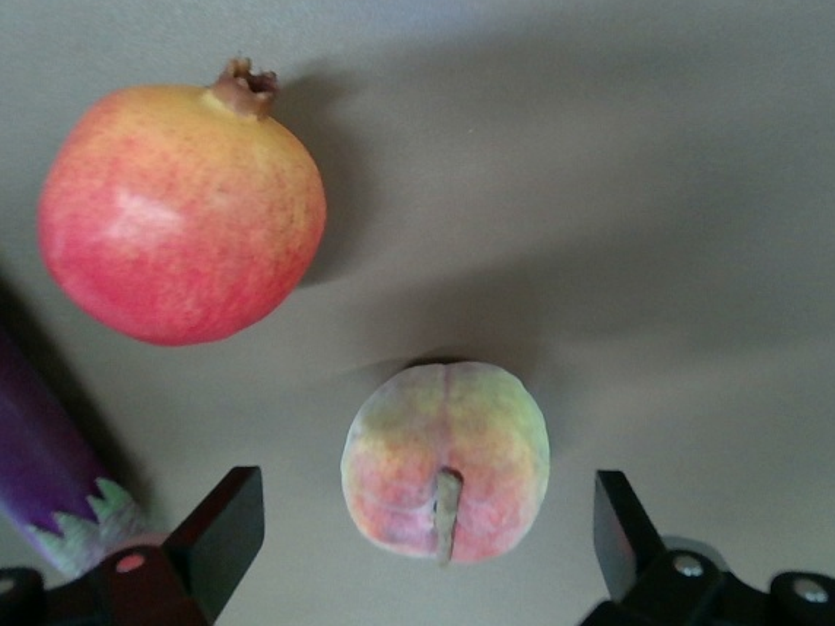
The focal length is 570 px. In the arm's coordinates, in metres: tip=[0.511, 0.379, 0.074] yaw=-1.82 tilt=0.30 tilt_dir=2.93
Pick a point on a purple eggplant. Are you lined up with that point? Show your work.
Purple eggplant: at (63, 501)
Spot straight below the gripper: (437, 410)
Offset right in the picture ≈ -0.156 m
Offset up in the picture ≈ -0.054 m
Picture right, in the arm's axes = (cos(yaw), sin(yaw)) = (cos(-1.82), sin(-1.82)) = (-0.247, -0.969)
Picture up, in the arm's axes = (-sin(yaw), cos(yaw)) = (0.969, -0.247)
Move = offset right × picture right + offset up × picture up = -0.156 × (-0.247, -0.969) + (-0.054) × (0.969, -0.247) = (-0.014, 0.165) m
Target = tip + move = (0.511, 0.379) + (-0.014, 0.165) = (0.497, 0.544) m
Distance to move = √((-0.014)² + 0.165²) = 0.166 m
Lined up (within 0.02 m)? 0.166 ≥ 0.02, so no
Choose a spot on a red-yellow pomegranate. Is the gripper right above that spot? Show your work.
Red-yellow pomegranate: at (183, 210)
Spot straight below the gripper: (437, 410)
Offset right in the picture ≈ -0.060 m
Offset up in the picture ≈ 0.081 m
Picture right, in the arm's axes = (cos(yaw), sin(yaw)) = (cos(-1.82), sin(-1.82)) = (-0.247, -0.969)
Picture up, in the arm's axes = (-sin(yaw), cos(yaw)) = (0.969, -0.247)
Move = offset right × picture right + offset up × picture up = -0.060 × (-0.247, -0.969) + 0.081 × (0.969, -0.247) = (0.093, 0.038) m
Target = tip + move = (0.511, 0.379) + (0.093, 0.038) = (0.604, 0.417) m
Distance to move = √(0.093² + 0.038²) = 0.100 m
Lined up (within 0.02 m)? 0.100 ≥ 0.02, so no
